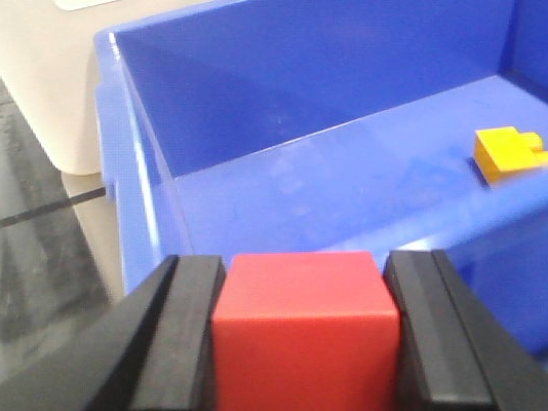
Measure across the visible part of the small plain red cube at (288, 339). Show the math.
Actual span ≈ 3.2 cm
Endpoints: (213, 339), (398, 339)
Apparent span = 398 - 213 = 185 px
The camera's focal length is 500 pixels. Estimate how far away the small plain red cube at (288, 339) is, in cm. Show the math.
Depth = focal length × actual span / apparent span = 500 × 3.2 / 185 = 8.6 cm
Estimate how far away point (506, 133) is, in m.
0.470
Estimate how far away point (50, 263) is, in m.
0.458
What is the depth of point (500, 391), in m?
0.068
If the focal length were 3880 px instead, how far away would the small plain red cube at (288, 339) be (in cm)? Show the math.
Depth = focal length × actual span / apparent span = 3880 × 3.2 / 185 = 67.1 cm
